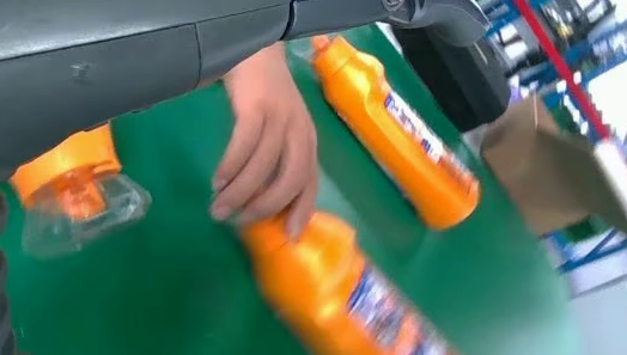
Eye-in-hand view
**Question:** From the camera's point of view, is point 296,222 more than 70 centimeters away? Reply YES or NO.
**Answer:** NO.

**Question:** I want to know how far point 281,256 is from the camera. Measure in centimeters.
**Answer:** Point 281,256 sits about 37.0 centimeters away.

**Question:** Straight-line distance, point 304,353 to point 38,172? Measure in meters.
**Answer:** About 0.234 meters.

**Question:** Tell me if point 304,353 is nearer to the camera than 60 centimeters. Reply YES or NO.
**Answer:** YES.

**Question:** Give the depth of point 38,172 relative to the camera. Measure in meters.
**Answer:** About 0.269 meters.

